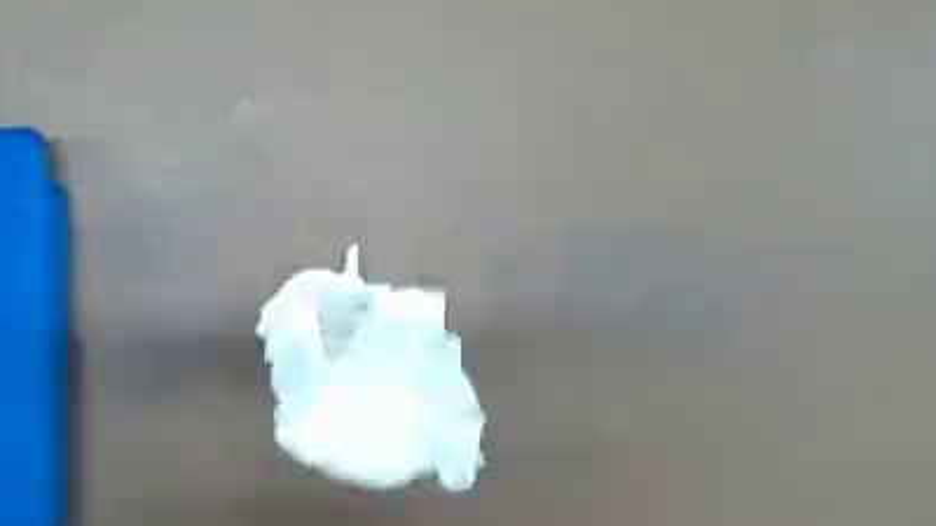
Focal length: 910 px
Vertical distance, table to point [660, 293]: 0 mm
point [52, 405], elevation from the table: 19 mm
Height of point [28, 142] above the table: 19 mm
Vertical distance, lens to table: 390 mm
